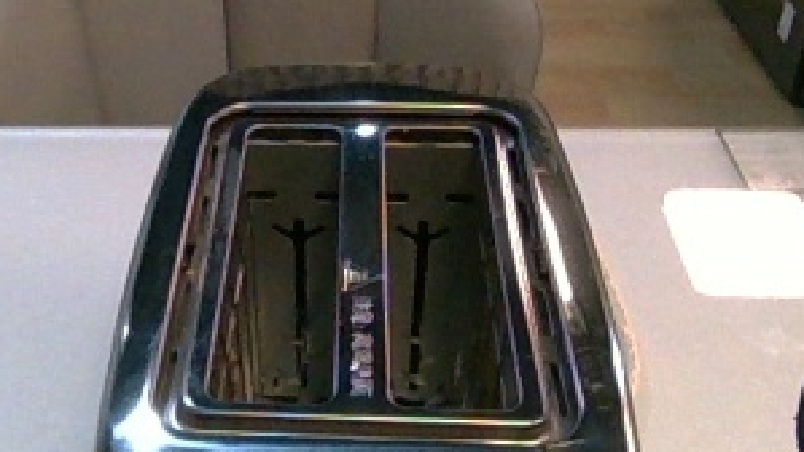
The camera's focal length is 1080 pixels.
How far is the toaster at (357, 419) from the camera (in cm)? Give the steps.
Real span ≈ 14.9 cm
Opposite edges: (100, 419), (630, 419)
Span in the image = 630 - 100 = 530 px
Depth = focal length · real span / span in the image = 1080 · 14.9 / 530 = 30.4 cm
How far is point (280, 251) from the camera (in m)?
0.437
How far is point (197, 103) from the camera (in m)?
0.448
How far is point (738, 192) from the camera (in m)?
0.700
